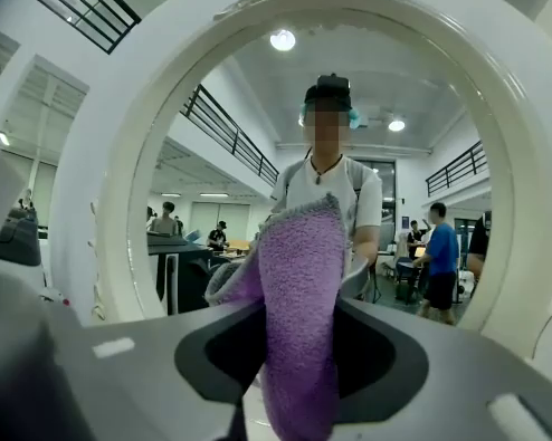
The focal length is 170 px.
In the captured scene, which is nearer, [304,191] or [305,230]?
[305,230]

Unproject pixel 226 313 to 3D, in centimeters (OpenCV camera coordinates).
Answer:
(-2.7, 4.8, 8.2)

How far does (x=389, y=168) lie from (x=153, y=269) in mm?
7313

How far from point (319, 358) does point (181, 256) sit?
91.2 centimetres

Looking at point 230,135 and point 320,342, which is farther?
point 230,135

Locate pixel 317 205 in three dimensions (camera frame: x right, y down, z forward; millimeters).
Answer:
(25, -9, 100)

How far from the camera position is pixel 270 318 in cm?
9.2

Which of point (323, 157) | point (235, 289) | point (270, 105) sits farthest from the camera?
point (270, 105)

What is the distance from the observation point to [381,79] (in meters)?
3.09

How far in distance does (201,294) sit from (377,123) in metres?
6.36

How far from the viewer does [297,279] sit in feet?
0.30

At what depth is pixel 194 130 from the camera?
2.80 m

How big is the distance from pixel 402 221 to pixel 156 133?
6899mm

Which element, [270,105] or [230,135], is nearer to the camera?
[230,135]

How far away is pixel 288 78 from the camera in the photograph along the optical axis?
377.4 cm

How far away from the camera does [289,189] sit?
0.69 m

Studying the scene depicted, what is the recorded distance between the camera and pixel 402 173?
17.303 feet

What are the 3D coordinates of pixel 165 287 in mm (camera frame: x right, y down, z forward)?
(-542, 322, 745)

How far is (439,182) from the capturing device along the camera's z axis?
4.09 meters

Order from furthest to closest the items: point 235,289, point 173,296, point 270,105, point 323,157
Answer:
point 270,105
point 173,296
point 323,157
point 235,289

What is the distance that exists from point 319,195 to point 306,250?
21.92 inches

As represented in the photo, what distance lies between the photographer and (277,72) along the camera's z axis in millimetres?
3590
